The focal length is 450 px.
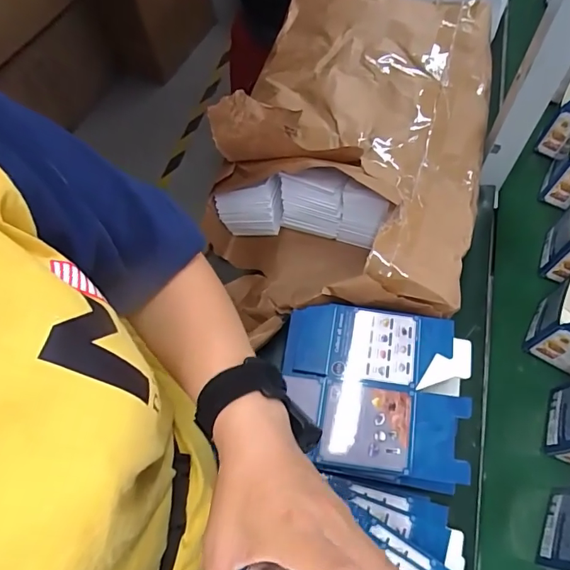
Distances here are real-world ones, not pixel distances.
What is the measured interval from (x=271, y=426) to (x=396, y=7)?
2.200 feet

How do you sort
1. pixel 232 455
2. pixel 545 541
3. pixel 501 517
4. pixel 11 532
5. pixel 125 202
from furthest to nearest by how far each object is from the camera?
pixel 501 517, pixel 545 541, pixel 125 202, pixel 232 455, pixel 11 532

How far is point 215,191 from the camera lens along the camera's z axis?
58.3 centimetres

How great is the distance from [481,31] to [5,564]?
78.3 centimetres

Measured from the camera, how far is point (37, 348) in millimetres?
203

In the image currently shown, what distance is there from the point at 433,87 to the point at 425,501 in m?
0.514

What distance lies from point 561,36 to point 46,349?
0.536 m

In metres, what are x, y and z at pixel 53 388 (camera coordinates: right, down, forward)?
(-0.095, 0.043, 0.204)

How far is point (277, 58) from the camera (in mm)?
670

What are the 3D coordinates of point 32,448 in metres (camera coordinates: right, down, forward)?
(-0.099, 0.065, 0.196)

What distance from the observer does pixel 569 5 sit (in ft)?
1.336

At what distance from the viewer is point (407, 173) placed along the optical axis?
534 millimetres

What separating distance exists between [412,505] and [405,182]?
1.176 feet

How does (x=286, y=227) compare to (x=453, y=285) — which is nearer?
(x=453, y=285)

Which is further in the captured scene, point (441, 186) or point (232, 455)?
point (441, 186)

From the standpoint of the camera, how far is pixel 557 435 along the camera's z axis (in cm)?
47.7

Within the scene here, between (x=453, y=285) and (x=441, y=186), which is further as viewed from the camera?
(x=441, y=186)

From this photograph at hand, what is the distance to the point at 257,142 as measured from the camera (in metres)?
0.532

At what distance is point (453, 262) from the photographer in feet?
1.587

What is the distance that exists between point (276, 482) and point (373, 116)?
1.568 ft

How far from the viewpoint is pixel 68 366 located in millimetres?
210

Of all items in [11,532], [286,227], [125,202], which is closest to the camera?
[11,532]

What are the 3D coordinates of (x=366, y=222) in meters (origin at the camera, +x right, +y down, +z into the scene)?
(0.106, -0.081, 0.562)
